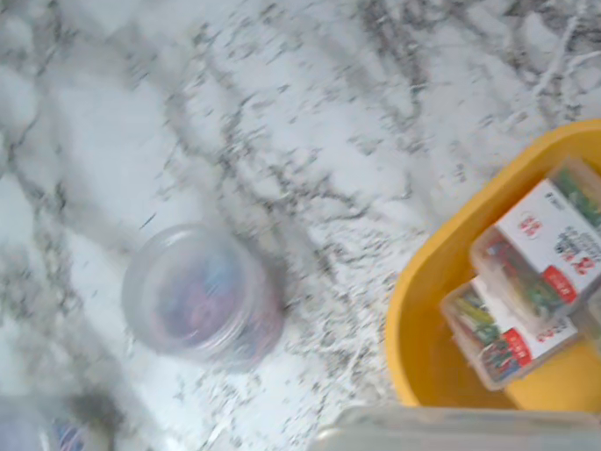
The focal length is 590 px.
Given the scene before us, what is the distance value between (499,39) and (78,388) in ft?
0.986

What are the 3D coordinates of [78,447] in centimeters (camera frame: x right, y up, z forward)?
(-10.2, -10.2, 31.2)

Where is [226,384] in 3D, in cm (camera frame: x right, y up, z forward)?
(-3.6, -8.0, 32.8)

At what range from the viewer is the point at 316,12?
1.286 feet

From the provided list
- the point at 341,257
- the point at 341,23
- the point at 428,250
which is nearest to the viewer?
the point at 428,250

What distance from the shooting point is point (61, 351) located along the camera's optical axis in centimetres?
35.8

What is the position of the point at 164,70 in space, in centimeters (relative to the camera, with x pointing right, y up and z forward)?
(-7.3, 8.2, 40.2)

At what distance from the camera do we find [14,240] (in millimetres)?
387

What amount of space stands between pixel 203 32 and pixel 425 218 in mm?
174

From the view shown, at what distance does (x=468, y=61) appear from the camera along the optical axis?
357 mm

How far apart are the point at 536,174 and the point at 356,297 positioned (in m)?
0.117

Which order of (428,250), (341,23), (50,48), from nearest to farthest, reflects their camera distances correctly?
(428,250), (341,23), (50,48)

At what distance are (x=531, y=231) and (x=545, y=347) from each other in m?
0.052

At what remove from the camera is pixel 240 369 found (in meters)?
0.321

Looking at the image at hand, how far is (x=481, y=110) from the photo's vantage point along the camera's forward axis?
345 mm

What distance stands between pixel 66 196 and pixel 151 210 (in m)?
0.049

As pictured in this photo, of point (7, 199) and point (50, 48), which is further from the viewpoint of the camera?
point (50, 48)

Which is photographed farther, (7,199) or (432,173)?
(7,199)

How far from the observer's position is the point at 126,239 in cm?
37.1

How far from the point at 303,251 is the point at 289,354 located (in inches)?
2.14

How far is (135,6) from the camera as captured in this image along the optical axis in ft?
1.382

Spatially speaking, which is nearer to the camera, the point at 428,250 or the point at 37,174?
the point at 428,250

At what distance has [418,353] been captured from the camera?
10.52 inches
